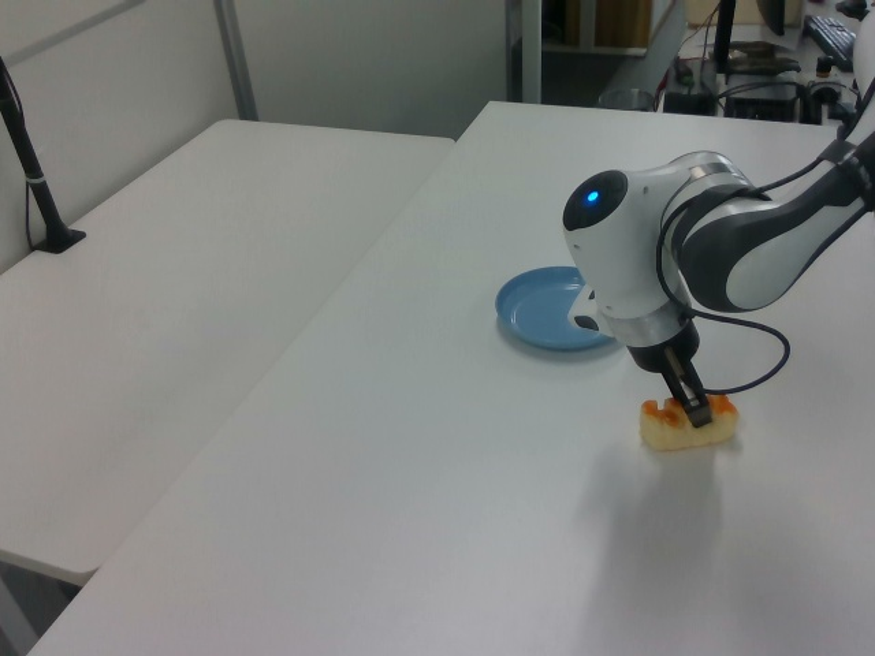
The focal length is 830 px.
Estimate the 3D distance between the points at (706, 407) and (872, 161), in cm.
31.8
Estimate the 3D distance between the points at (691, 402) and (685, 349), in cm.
6.1
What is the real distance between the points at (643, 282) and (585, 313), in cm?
10.4
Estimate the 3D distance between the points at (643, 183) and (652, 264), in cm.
7.8
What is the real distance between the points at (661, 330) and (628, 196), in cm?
15.8
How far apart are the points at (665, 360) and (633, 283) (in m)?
0.126
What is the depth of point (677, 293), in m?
0.831
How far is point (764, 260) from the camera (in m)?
0.697
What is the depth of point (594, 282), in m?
0.810
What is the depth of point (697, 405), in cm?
89.2
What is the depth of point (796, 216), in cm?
69.3
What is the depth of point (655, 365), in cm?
88.9
